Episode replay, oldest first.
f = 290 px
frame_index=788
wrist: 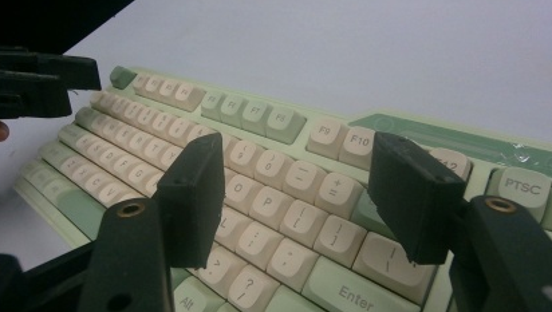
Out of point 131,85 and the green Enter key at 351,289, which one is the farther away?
Of point 131,85 and the green Enter key at 351,289, the one with the larger depth is point 131,85.
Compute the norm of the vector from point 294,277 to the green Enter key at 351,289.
As the crow flies, point 294,277 to the green Enter key at 351,289 is 23 mm.
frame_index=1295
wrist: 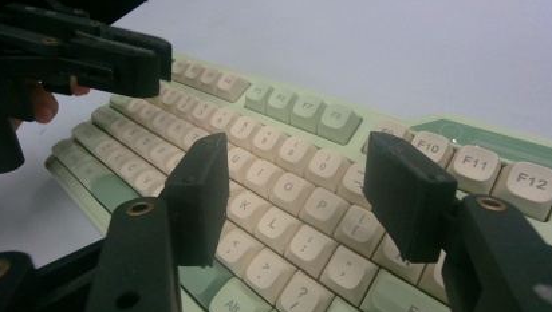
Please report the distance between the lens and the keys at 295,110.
The depth at the keys at 295,110 is 166 mm.
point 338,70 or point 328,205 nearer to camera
Between point 338,70 and point 328,205, the lens is nearest to point 328,205.
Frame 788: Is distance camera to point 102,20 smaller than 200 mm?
No
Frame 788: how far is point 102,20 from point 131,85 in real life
The distance of point 131,85 from point 102,20 is about 360 mm.
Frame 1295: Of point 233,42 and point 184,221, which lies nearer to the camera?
Measured from the camera, the closer of point 233,42 and point 184,221 is point 184,221.
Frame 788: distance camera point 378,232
The camera sees point 378,232 at a depth of 121 mm.
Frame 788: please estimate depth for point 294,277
The z-distance from the camera to point 294,277 is 119 mm.
